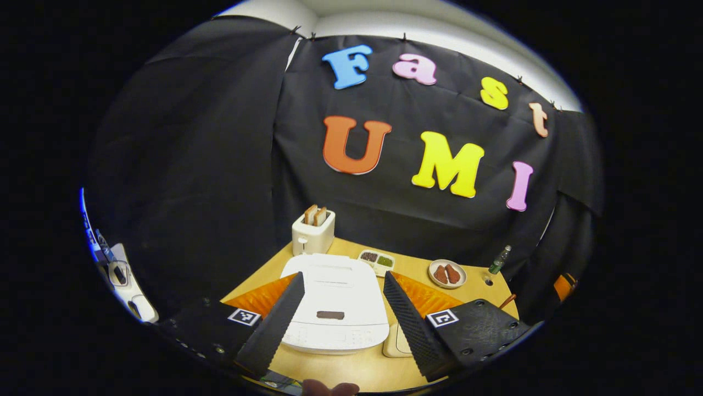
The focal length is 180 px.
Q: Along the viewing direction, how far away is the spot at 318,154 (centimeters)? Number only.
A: 77.4
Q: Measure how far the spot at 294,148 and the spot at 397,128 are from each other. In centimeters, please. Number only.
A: 48.8
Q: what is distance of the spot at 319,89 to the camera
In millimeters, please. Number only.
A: 673
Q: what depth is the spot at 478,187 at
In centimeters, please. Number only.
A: 67.1
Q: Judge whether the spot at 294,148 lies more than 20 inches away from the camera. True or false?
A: True.
